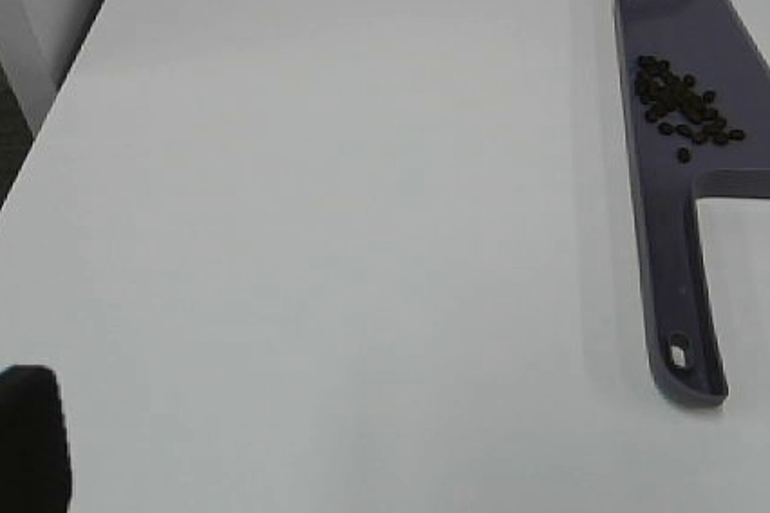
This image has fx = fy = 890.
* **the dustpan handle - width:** 2.9 centimetres
